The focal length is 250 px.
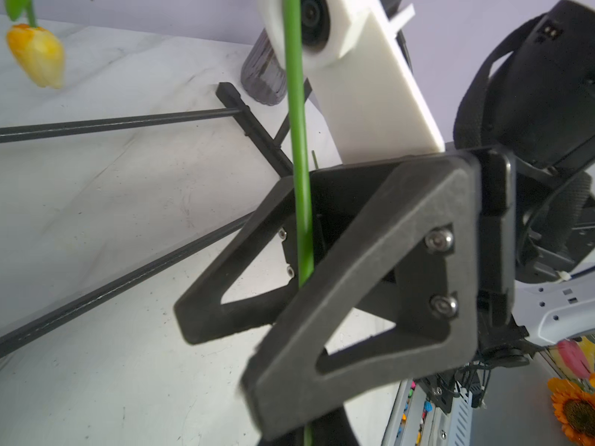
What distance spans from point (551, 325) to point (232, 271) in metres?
0.41

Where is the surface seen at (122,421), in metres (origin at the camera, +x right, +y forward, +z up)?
(-0.142, 0.213, -0.151)

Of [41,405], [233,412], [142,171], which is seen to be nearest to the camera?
[41,405]

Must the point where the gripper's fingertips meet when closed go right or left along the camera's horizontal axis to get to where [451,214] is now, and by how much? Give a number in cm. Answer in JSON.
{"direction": "right", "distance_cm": 3.9}

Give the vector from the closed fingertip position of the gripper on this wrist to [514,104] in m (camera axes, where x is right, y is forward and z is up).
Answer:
(0.104, 0.023, 0.105)

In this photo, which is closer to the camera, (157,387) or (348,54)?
(348,54)

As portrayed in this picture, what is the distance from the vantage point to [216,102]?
476 millimetres

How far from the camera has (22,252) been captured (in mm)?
236

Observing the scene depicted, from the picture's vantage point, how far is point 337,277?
0.198ft

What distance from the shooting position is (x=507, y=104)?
0.398 ft

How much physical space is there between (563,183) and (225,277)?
0.17 meters

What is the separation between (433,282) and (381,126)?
58mm

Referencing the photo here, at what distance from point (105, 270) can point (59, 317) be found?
0.171 feet

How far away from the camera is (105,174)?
30.7 cm

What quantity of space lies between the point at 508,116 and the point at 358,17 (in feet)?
0.33

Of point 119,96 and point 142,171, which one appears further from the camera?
point 119,96

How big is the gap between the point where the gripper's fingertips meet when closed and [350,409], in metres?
0.28

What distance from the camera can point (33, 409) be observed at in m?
0.20

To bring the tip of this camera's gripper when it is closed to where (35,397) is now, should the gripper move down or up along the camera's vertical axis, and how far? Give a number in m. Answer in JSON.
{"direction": "down", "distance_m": 0.072}

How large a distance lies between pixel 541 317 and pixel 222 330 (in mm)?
405

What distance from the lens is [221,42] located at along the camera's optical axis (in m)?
0.59

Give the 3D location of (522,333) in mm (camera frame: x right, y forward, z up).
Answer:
(295, 313, -136)

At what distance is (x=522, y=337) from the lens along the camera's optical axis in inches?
12.34

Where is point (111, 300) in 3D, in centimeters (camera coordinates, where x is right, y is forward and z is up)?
(-17.6, 25.0, -6.9)

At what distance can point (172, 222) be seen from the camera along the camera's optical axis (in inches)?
12.48

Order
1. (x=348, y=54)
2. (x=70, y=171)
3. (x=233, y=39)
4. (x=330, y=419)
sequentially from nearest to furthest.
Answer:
(x=330, y=419)
(x=348, y=54)
(x=70, y=171)
(x=233, y=39)

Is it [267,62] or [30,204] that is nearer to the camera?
[30,204]
